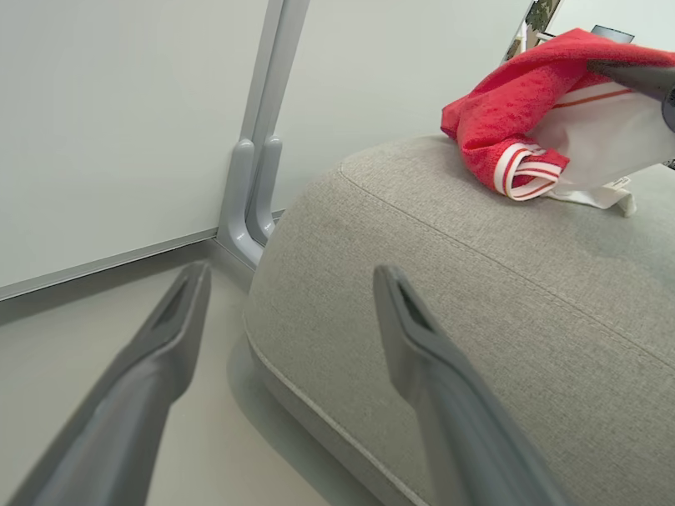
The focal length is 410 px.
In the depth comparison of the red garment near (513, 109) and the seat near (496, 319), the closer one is the seat.
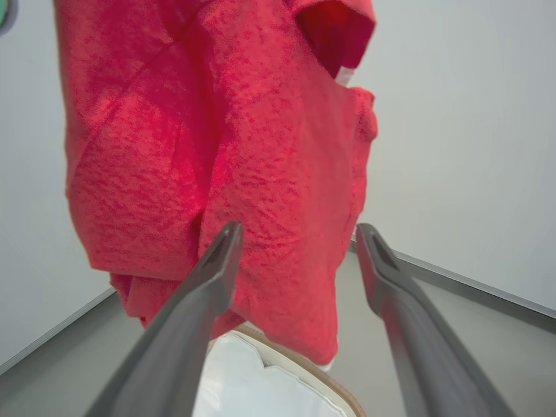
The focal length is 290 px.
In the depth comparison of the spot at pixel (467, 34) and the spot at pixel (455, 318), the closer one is the spot at pixel (467, 34).
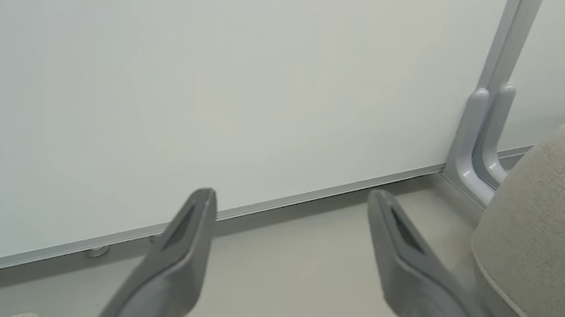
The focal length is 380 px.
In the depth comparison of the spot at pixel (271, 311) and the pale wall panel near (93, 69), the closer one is the pale wall panel near (93, 69).
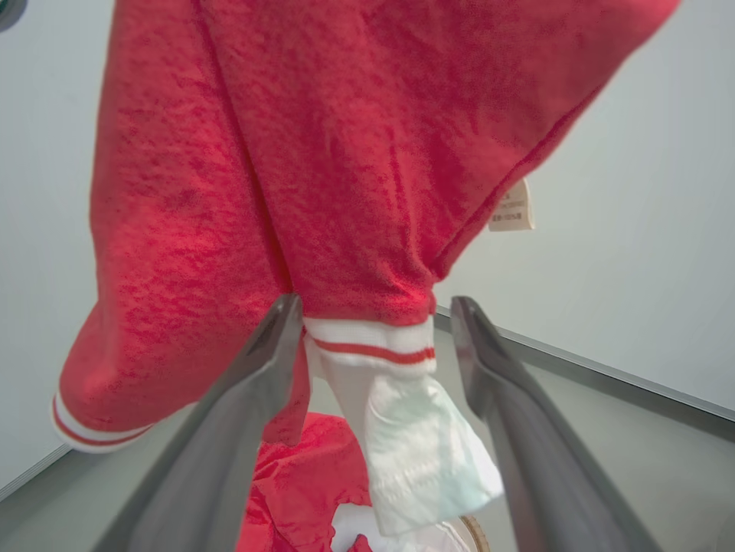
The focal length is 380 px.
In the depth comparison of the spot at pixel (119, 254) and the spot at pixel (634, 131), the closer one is the spot at pixel (119, 254).
